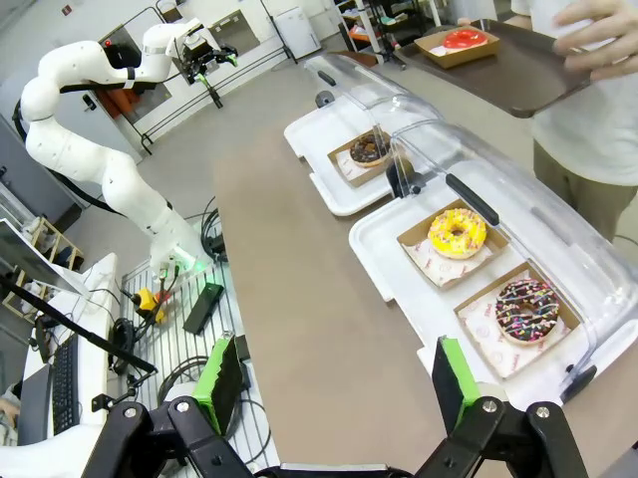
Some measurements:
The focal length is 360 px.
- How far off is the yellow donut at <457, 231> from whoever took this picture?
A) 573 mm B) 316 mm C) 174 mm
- A
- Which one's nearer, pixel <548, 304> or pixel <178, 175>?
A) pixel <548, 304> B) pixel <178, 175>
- A
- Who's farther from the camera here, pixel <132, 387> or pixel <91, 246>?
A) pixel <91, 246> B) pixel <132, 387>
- A
